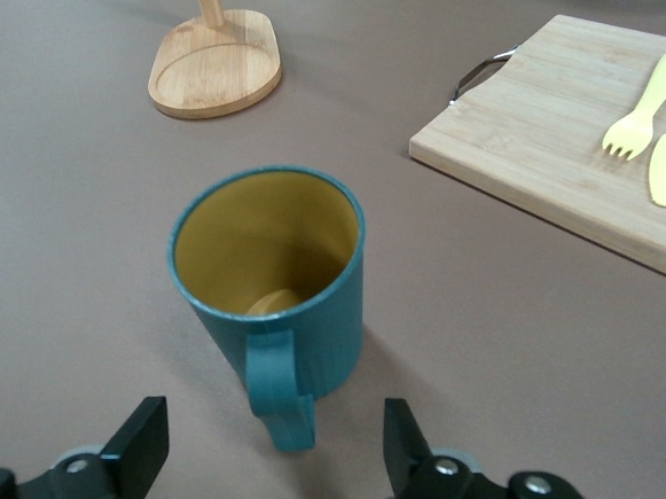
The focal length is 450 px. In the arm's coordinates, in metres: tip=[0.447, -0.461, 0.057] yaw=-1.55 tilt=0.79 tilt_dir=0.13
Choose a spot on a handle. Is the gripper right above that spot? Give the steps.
Handle: at (282, 396)
Where the gripper would land: (298, 476)
Error right in the picture ≈ 0.005 m (as if seen from straight overhead; perspective puts the point's pixel left of the landing spot)
Error up in the picture ≈ 0.008 m
Picture right, in the arm's axes = (cos(yaw), sin(yaw)) = (cos(-1.55), sin(-1.55)) = (0.021, -1.000)
Picture up, in the arm's axes = (-sin(yaw), cos(yaw)) = (1.000, 0.021)
Move = error right * picture right + error up * picture up = 0.005 * (0.021, -1.000) + 0.008 * (1.000, 0.021) = (0.008, -0.005) m
Goal = tip + move = (0.447, -0.461) + (0.008, -0.005) = (0.455, -0.466) m
Length of the move = sqrt(0.008^2 + (-0.005)^2) = 0.009 m
Lined up (within 0.02 m)? 0.009 < 0.02, so yes
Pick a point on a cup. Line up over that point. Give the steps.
Cup: at (271, 285)
Where the gripper would land: (298, 476)
Error right in the picture ≈ -0.014 m
Error up in the picture ≈ 0.107 m
Picture right, in the arm's axes = (cos(yaw), sin(yaw)) = (cos(-1.55), sin(-1.55)) = (0.021, -1.000)
Picture up, in the arm's axes = (-sin(yaw), cos(yaw)) = (1.000, 0.021)
Move = error right * picture right + error up * picture up = -0.014 * (0.021, -1.000) + 0.107 * (1.000, 0.021) = (0.107, 0.016) m
Goal = tip + move = (0.447, -0.461) + (0.107, 0.016) = (0.554, -0.445) m
Length of the move = sqrt(0.107^2 + 0.016^2) = 0.108 m
Already lined up (within 0.02 m)? 0.108 >= 0.02, so no
